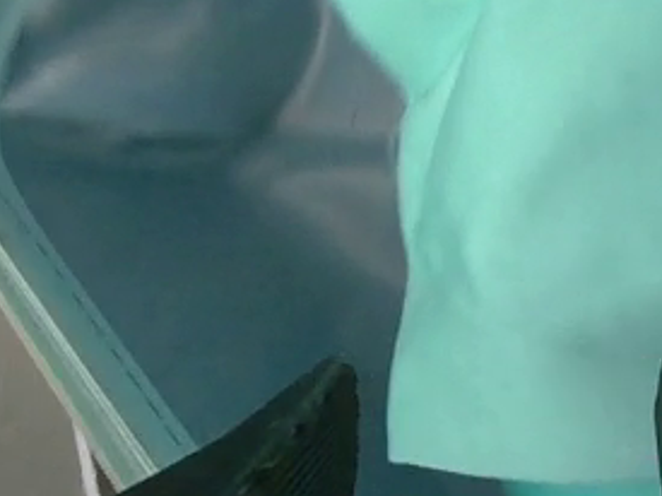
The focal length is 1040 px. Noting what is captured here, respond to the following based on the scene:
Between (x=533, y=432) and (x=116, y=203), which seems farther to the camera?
(x=116, y=203)

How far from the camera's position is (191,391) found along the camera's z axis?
0.303m

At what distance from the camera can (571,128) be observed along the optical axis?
0.596 ft

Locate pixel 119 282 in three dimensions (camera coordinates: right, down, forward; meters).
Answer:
(-0.061, 0.010, 0.326)

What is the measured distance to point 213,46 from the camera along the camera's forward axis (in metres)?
0.372

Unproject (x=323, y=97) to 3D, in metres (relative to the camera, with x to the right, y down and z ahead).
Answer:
(-0.001, -0.055, 0.390)

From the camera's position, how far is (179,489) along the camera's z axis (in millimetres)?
99

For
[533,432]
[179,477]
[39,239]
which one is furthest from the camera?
[39,239]

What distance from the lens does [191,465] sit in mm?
106

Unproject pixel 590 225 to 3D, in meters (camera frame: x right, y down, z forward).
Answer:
(0.047, -0.004, 0.184)

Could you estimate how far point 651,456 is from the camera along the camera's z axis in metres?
0.190

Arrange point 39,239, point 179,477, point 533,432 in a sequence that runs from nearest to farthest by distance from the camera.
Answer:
point 179,477
point 533,432
point 39,239

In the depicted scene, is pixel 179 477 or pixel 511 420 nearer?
pixel 179 477

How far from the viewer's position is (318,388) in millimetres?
131

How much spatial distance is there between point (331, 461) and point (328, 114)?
274 mm

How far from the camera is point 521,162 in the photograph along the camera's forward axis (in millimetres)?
192

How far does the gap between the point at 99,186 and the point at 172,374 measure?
0.084 metres

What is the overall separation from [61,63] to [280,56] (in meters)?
0.075

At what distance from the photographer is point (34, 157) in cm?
35.2

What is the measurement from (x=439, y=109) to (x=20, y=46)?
0.558ft

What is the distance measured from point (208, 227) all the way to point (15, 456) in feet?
0.618

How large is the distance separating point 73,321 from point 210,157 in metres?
0.105

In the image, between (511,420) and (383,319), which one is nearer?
(511,420)
